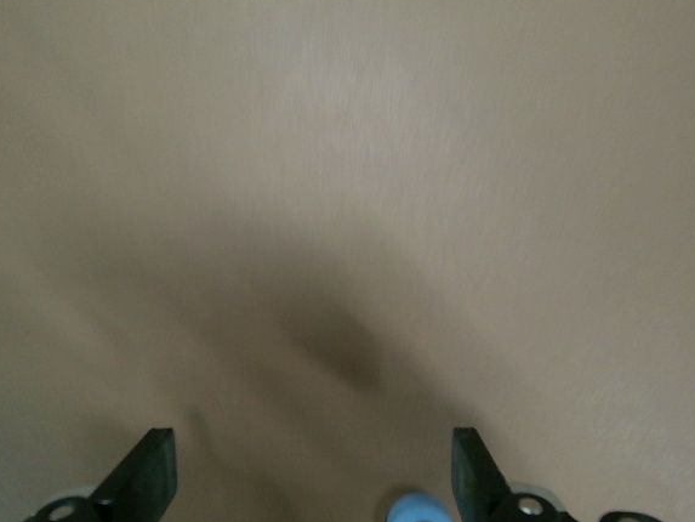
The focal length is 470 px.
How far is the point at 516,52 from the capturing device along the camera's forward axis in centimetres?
17.0

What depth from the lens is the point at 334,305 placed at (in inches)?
7.00

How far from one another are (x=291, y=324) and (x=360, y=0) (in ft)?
0.396

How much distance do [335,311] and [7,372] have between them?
12.7 cm

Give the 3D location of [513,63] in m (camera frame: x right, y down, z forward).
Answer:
(0.060, -0.072, 0.170)

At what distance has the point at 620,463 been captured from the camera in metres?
0.185

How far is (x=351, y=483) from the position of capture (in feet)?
0.605

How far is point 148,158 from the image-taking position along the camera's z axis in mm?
171

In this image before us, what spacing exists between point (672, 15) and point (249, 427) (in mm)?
219

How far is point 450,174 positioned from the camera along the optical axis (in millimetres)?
174

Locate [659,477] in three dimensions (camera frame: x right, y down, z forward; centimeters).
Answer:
(12.3, 8.6, 18.5)

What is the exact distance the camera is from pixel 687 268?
0.178 m

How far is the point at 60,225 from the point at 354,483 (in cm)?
14.9

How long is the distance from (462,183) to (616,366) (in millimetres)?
93

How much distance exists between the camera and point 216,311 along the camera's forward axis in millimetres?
177

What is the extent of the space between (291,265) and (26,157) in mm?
105

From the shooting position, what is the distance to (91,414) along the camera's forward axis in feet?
0.589

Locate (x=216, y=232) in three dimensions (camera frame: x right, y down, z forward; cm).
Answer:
(-4.9, -1.1, 17.4)
